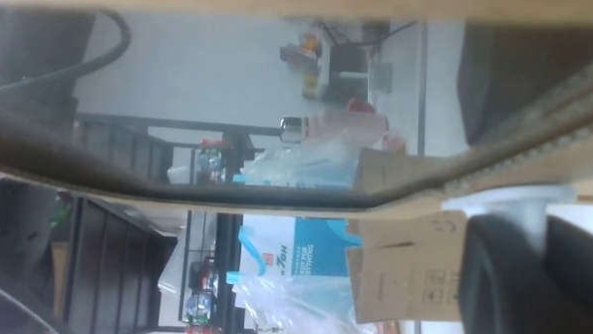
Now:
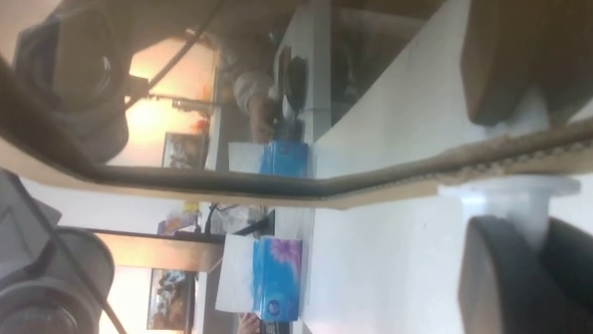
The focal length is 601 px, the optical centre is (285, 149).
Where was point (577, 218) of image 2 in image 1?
out of view
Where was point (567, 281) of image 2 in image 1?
on the gripper
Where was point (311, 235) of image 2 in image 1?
out of view
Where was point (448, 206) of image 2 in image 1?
out of view
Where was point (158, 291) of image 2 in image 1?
out of view
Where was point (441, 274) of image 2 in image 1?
out of view
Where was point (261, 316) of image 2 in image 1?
out of view
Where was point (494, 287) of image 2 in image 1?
on the gripper
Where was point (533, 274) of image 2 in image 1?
on the gripper
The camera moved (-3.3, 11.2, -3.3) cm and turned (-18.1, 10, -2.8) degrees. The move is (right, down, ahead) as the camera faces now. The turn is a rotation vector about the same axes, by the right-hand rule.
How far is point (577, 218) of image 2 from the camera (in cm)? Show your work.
In image 1: out of view, so can't triangulate
Estimated depth ≈ 36.3 cm
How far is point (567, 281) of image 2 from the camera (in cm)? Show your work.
In image 1: it moves with the camera, so can't triangulate
Estimated depth ≈ 9.1 cm
